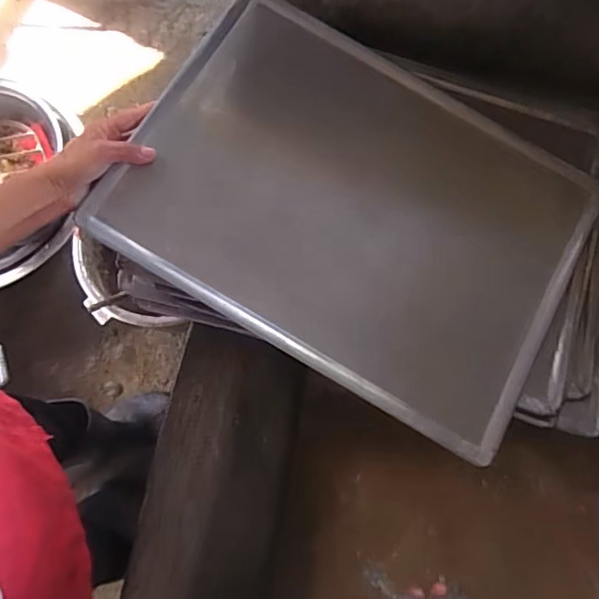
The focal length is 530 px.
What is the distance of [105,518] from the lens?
3.045 feet

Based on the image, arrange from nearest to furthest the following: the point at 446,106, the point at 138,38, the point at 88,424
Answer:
the point at 446,106, the point at 88,424, the point at 138,38

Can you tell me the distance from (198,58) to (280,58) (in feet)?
0.28

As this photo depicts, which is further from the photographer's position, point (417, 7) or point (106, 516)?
point (106, 516)

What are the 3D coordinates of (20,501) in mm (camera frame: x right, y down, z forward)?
(-254, 184, 487)

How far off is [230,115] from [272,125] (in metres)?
0.04

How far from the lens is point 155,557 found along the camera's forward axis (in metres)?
0.52

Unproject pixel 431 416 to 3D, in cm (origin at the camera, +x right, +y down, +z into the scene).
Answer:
(12.6, 11.1, 52.2)

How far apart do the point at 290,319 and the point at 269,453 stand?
5.33 inches

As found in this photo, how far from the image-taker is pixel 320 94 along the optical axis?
1.833ft

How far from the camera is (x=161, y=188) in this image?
52.0 centimetres

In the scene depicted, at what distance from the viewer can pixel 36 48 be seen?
1.54 m

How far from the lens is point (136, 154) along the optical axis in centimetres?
50.1

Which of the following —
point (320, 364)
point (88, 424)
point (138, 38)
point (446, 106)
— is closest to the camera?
point (320, 364)

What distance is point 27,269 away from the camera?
1140 millimetres

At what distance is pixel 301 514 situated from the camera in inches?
22.68

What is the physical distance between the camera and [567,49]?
0.58 meters

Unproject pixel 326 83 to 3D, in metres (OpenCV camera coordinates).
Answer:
(0.029, -0.232, 0.560)

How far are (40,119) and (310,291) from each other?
977mm

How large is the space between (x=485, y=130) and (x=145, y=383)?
98.0 cm

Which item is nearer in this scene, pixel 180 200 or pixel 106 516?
pixel 180 200

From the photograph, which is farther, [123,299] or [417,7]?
[123,299]

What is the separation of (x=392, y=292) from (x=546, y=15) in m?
0.33
